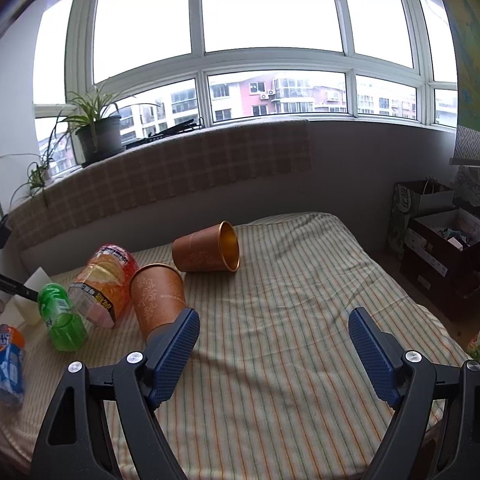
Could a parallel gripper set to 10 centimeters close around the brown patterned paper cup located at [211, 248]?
yes
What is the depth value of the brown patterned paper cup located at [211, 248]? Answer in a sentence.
The brown patterned paper cup located at [211, 248] sits 28.6 centimeters from the camera.
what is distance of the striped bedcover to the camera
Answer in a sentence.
The striped bedcover lies at roughly 16.5 centimeters from the camera.
